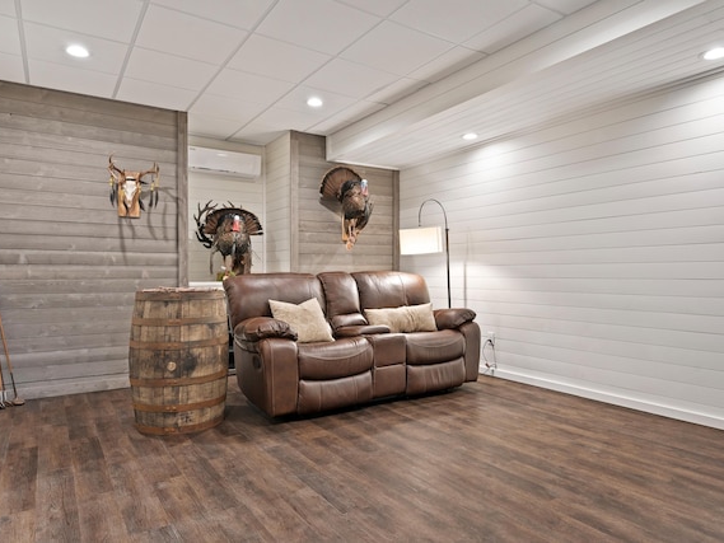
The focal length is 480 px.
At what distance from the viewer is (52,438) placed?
312 centimetres

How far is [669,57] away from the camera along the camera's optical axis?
118 inches

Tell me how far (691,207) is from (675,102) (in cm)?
79

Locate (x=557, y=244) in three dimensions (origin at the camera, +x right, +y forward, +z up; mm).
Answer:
(1766, 4307, 241)

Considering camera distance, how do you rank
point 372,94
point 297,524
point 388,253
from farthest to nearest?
point 388,253, point 372,94, point 297,524

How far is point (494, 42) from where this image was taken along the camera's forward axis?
3.35 metres

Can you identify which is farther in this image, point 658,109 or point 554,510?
point 658,109

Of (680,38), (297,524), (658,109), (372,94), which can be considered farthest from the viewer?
(372,94)

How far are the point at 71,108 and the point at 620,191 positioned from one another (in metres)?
4.78

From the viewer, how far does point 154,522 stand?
2050mm

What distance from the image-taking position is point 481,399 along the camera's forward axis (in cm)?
401

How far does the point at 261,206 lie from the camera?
20.1ft

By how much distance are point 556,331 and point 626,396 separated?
0.78 m

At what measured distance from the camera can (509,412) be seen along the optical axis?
363cm

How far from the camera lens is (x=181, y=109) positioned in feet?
15.7

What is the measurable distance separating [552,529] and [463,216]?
3784 millimetres

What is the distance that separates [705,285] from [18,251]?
5397 mm

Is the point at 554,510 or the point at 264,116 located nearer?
the point at 554,510

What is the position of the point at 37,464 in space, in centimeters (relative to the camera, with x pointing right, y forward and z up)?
(-179, 268, -107)

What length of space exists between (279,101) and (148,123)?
51.8 inches

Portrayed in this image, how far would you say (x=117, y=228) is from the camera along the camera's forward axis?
14.9 feet

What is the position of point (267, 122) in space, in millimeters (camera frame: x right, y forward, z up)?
(-1009, 5165, 1598)

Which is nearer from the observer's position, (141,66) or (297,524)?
(297,524)
